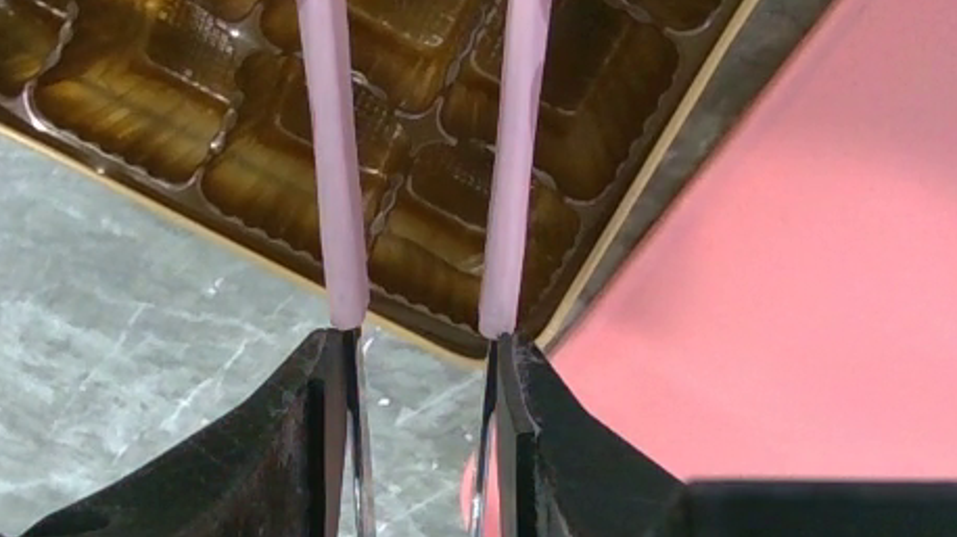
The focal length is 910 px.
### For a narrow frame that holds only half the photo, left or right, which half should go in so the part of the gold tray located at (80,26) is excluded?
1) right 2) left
1)

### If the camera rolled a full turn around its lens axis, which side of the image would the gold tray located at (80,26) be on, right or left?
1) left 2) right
1)

